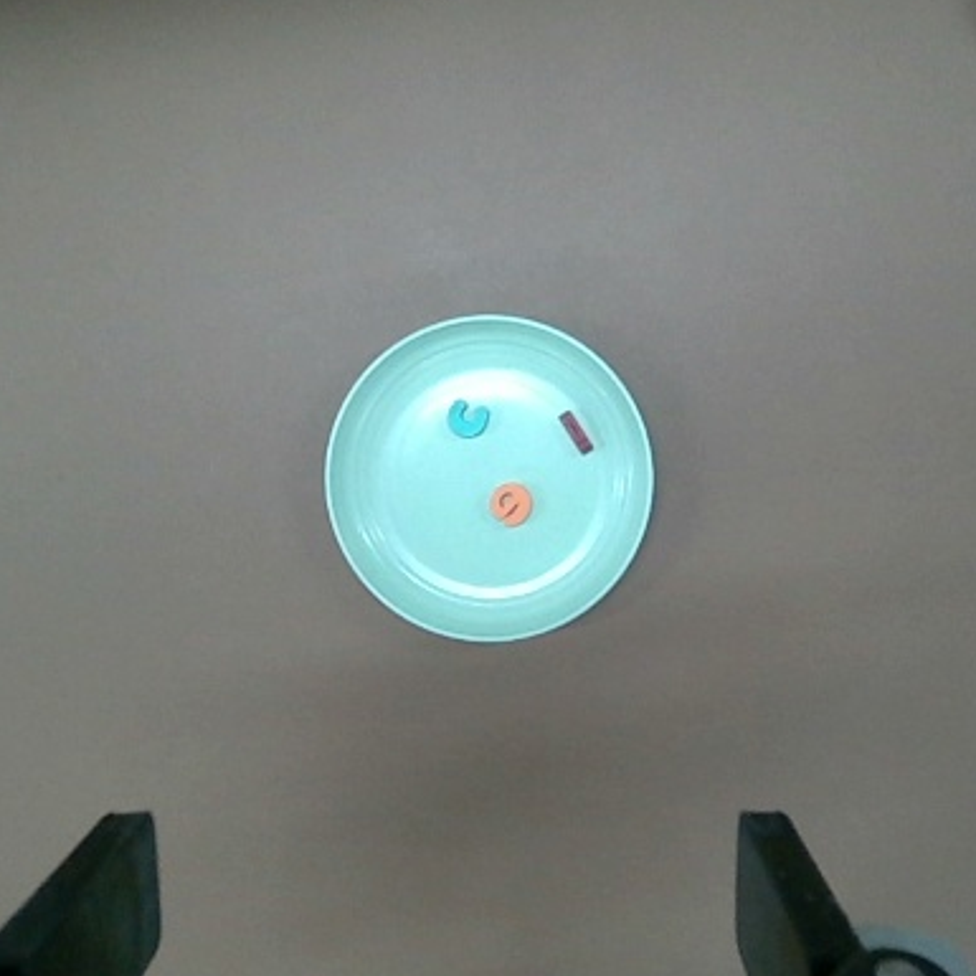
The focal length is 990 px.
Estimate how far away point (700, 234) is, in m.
0.607
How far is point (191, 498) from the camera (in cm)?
62.0
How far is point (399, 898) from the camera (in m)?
0.631
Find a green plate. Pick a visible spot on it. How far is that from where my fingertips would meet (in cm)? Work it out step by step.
Where the fingertips would meet: at (450, 833), depth ≈ 16.4 cm
Green plate: at (457, 419), depth ≈ 60.6 cm
Ahead = object depth - fingertip depth = 60.6 - 16.4 = 44.2 cm
Right of the fingertips ≈ -2.3 cm
Down from the fingertips ≈ -8.9 cm
Distance = √(ahead² + right² + down²) = √(44.2² + (-2.3)² + (-8.9)²) = 45.1 cm
